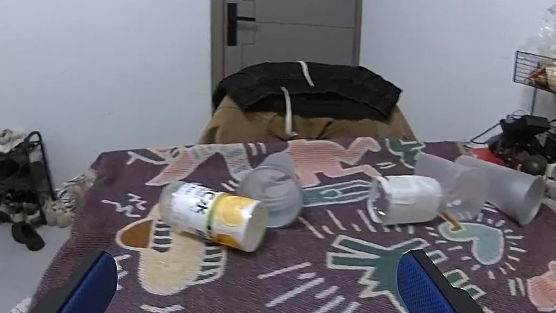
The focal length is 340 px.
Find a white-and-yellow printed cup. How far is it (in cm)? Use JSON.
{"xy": [216, 215], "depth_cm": 38.1}
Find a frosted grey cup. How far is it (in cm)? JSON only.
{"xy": [511, 188], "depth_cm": 42.2}
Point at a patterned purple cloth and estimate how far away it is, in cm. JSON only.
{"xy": [306, 309], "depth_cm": 30.5}
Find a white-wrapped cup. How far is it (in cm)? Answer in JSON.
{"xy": [406, 200], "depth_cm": 41.9}
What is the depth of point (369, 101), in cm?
83.3
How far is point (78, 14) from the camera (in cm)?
150.8
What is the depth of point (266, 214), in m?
0.409
